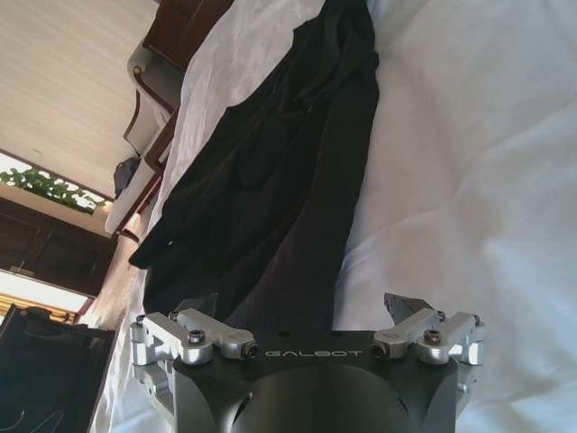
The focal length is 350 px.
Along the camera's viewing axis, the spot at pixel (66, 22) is 307.9 cm out.
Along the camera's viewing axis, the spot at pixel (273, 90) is 54.0 cm out.
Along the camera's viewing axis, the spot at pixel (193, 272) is 42.6 cm out.
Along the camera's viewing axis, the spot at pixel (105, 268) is 472.6 cm out.
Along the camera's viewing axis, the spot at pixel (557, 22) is 21.2 cm out.
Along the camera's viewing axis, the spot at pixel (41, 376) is 276.2 cm out.
